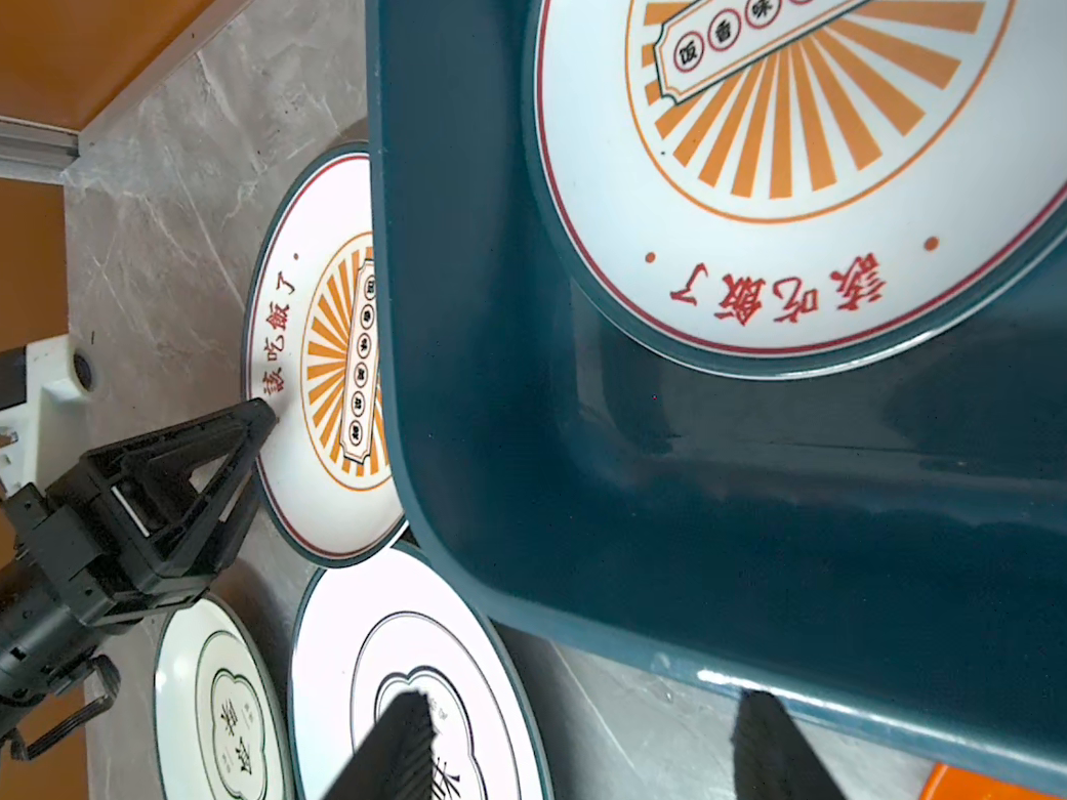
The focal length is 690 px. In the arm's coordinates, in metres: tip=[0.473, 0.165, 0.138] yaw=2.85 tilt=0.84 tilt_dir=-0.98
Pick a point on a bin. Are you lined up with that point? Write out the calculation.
Bin: pixel (1004, 535)
Where the gripper would land if lowered vertically: (812, 572)
Error right in the picture ≈ 0.034 m
Error up in the picture ≈ 0.007 m
Picture right, in the arm's axes = (cos(yaw), sin(yaw)) = (cos(2.85), sin(2.85)) = (-0.958, 0.287)
Picture up, in the arm's axes = (-sin(yaw), cos(yaw)) = (-0.287, -0.958)
Move = error right · picture right + error up · picture up = 0.034 · (-0.958, 0.287) + 0.007 · (-0.287, -0.958) = (-0.035, 0.003) m
New position = tip + move = (0.473, 0.165) + (-0.035, 0.003) = (0.438, 0.168) m
Length of the move = √((-0.035)² + 0.003²) = 0.035 m
Lined up (within 0.02 m)? 0.035 ≥ 0.02, so no
